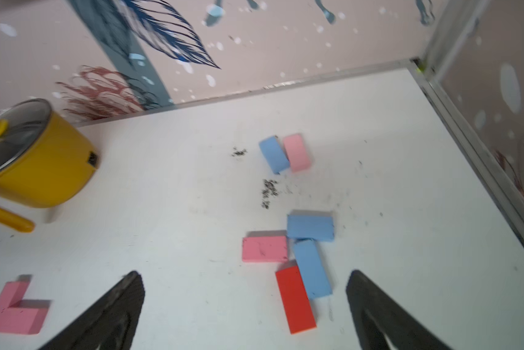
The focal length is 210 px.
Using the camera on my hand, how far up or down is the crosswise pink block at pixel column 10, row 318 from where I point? Down 233 millimeters
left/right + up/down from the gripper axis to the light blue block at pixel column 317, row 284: Right 84 millimeters, down 141 millimeters
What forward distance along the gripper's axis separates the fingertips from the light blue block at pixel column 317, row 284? 98 millimeters
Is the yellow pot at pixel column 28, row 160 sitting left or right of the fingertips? Left
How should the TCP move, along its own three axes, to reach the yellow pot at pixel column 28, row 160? Left 342 millimeters, down 52 millimeters, forward 227 millimeters
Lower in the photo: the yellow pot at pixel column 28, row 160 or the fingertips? The fingertips
